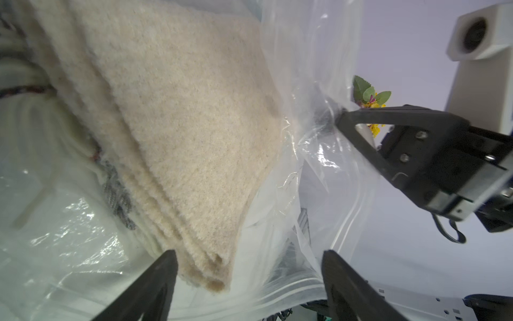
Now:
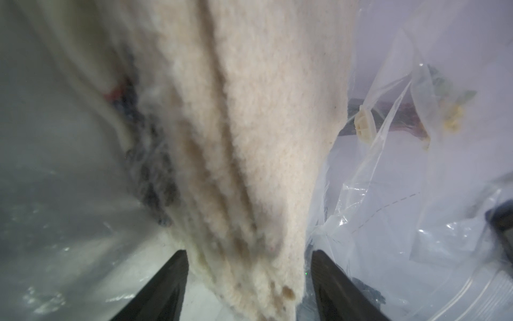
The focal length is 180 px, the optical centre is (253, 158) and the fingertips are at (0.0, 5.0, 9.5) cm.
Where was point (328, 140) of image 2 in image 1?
[264, 154]
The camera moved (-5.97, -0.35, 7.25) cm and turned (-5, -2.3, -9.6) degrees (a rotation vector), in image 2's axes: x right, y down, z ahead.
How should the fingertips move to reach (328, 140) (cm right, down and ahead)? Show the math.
Same point in image 1: (264, 154)
Lens distortion: small
With the camera's turn undone = (264, 154) rotated by (5, 2.3, 9.6) degrees = (273, 141)
Parallax in x = 273 - 328 = -55 px
Pixels from centre = 273 - 253 = 20 px
Depth = (focal length · move right - pixels from centre · move ahead) / parallax = (180 · (-5.97) - 20 · 7.25) / (-55) = (-1074.6 - 145) / (-55) = -1219.6 / (-55) = 22.2 cm
Right of the camera ≈ 9.3 cm
Down from the camera ≈ -2.0 cm
Offset = (right, down, depth) - fingertips = (9.3, -2.0, 22.2) - (0.0, 5.0, 9.5) = (9.3, -7.0, 12.7) cm
Between the fingers? no
